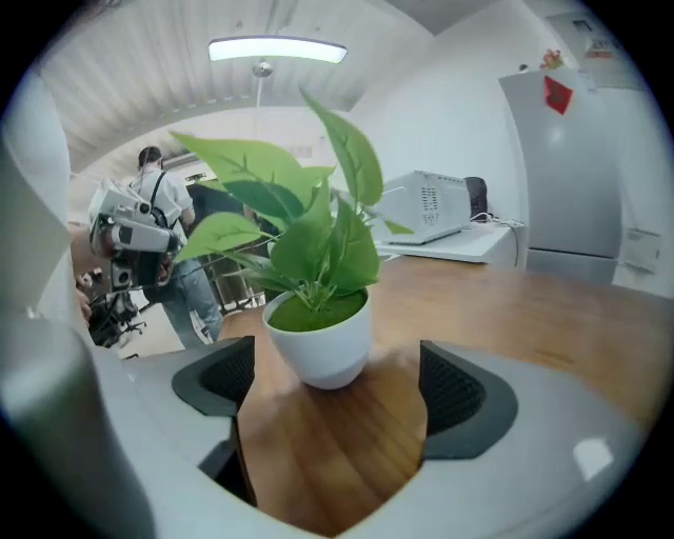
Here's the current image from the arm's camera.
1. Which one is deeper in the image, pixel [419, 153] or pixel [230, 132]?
pixel [230, 132]
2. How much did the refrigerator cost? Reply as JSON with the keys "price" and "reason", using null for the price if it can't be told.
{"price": null, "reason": "The photo doesn't show what the refrigerator cost."}
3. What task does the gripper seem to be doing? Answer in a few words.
Reaching to grasp a potted plant
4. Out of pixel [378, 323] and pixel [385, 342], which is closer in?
pixel [385, 342]
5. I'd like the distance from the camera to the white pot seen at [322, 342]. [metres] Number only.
0.103
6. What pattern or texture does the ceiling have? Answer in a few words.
Parallel ridges, like corrugated panels
